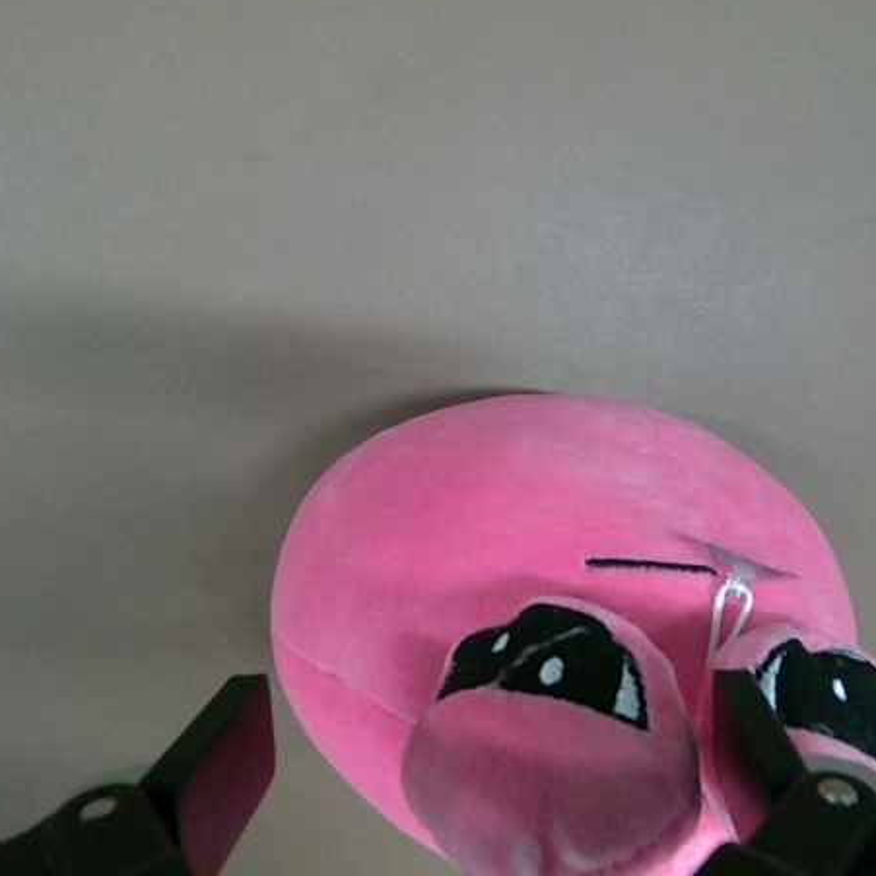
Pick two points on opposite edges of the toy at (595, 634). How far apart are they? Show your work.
True size ≈ 15.6 cm
Edge pixels: (289, 695), (843, 585)
Apparent size = √((843 - 289)² + (695 - 585)²) = 565 px
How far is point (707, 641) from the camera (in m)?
0.170
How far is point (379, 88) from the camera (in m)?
0.278
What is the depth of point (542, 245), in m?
0.293
